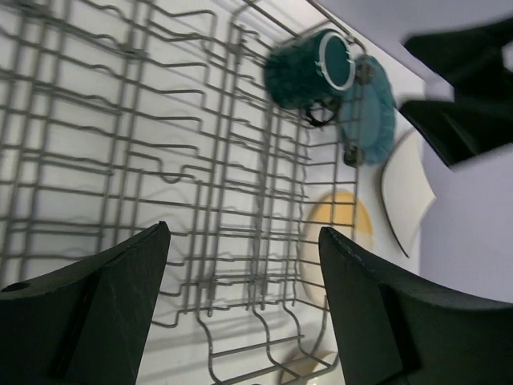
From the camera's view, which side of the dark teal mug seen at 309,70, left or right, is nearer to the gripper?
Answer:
left
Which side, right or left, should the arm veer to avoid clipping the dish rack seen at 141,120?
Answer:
right
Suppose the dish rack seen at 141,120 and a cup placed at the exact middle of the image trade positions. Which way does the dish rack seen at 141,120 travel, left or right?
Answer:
right
